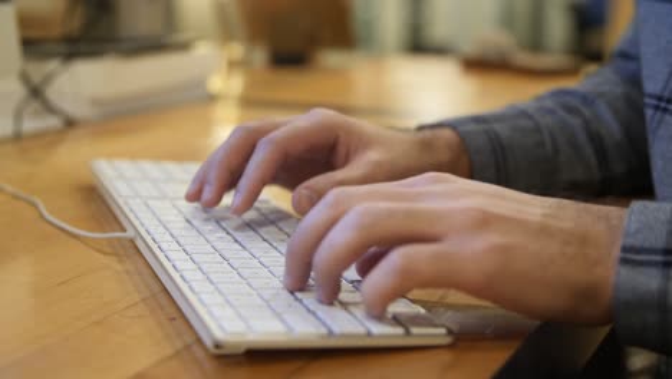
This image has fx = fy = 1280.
Estimate the distance between the camera and the white keyboard near (244, 269).
[a] 51.4 cm
[b] 81.9 cm
[c] 32.2 cm

[b]

